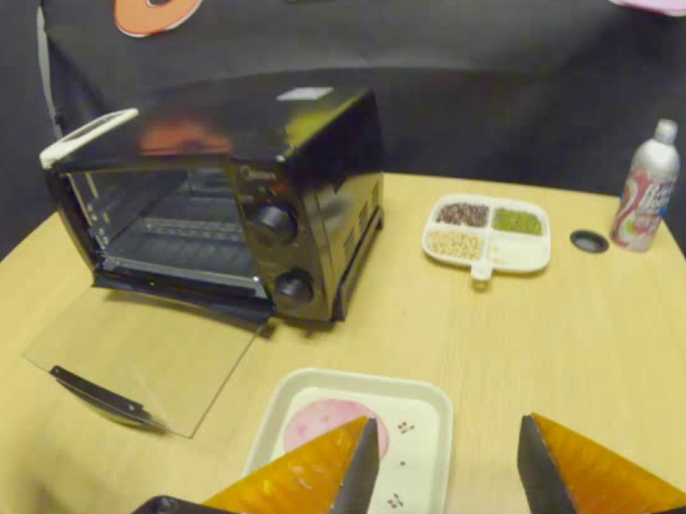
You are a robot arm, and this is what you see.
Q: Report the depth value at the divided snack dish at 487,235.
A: That's 0.460 metres.
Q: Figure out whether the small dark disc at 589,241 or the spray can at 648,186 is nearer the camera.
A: The spray can sits closer.
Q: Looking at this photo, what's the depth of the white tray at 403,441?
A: About 0.274 metres from the camera.
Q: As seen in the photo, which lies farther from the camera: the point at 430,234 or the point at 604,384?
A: The point at 430,234 is the farther one.
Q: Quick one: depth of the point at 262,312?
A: It's 0.372 metres away.
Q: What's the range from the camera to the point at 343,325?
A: Roughly 0.387 metres from the viewpoint.
